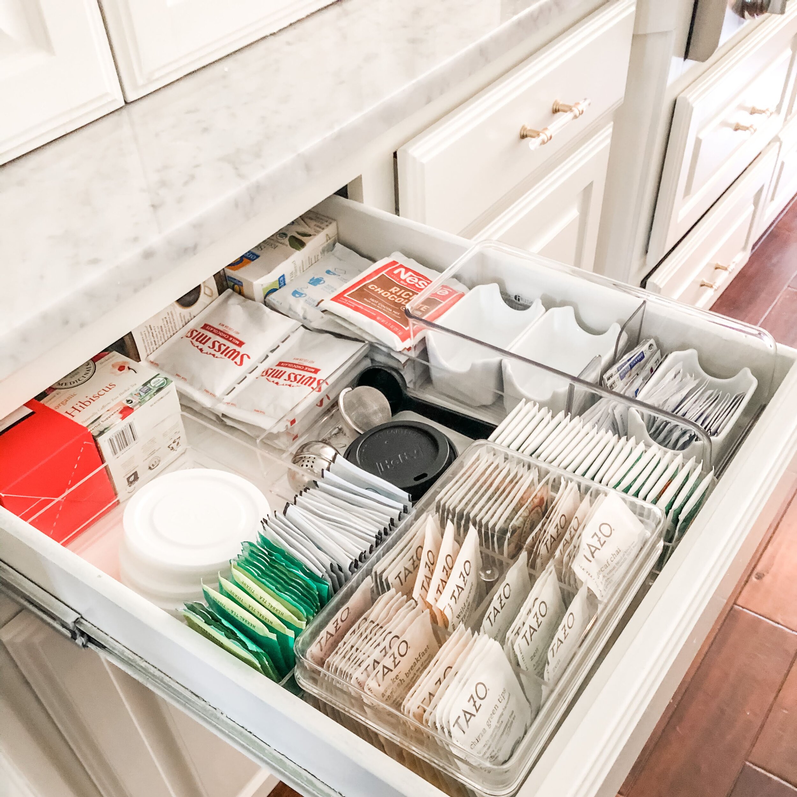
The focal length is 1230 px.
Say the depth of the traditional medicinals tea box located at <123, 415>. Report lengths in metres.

0.855m.

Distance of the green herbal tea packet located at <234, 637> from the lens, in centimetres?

73.1cm.

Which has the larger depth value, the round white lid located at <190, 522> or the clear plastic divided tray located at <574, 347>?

The clear plastic divided tray.

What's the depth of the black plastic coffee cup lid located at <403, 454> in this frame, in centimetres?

87.9cm.

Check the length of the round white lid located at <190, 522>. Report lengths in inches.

4.1in.

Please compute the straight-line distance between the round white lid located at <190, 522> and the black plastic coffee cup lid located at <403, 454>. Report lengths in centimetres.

16.1cm.

